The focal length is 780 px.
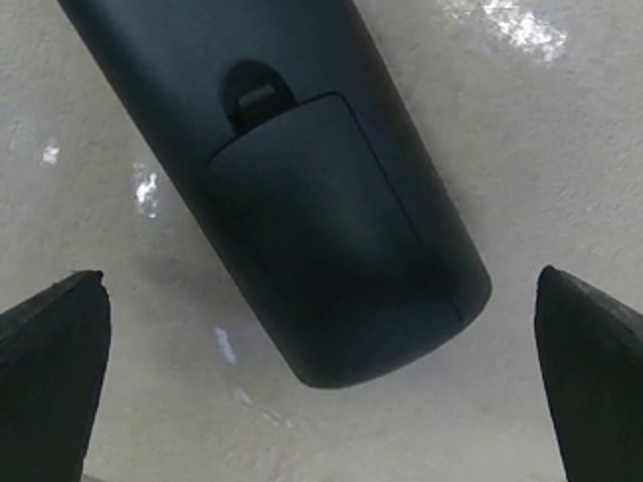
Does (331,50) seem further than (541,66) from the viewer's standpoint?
No

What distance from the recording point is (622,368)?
105 millimetres

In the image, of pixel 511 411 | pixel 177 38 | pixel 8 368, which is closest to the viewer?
pixel 8 368

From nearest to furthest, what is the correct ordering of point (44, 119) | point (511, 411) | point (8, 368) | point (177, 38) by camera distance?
point (8, 368) → point (177, 38) → point (44, 119) → point (511, 411)

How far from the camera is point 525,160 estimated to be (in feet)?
0.542

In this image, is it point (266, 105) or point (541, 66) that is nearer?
point (266, 105)

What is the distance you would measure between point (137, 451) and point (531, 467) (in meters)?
0.097

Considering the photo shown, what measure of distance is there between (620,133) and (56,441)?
125 mm

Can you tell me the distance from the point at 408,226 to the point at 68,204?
0.070 metres

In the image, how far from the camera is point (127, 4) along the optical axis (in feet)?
0.424

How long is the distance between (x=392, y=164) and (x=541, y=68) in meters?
0.041

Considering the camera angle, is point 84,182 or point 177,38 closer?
point 177,38

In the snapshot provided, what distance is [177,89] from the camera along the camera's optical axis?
13.5 centimetres

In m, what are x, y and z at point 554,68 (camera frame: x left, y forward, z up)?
(-0.048, 0.157, 0.036)

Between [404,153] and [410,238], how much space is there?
1.6 centimetres

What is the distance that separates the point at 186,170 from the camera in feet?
0.464

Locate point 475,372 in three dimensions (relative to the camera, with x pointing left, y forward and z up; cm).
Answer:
(-3.6, 18.6, -3.1)

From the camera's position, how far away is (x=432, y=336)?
0.514 ft

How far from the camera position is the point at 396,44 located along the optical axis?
0.500ft

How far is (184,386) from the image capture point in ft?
0.589

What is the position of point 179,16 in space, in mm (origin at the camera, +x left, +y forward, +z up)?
(24, 130, 38)

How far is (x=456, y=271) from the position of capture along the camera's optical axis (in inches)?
6.00

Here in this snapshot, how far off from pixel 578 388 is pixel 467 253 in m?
0.039
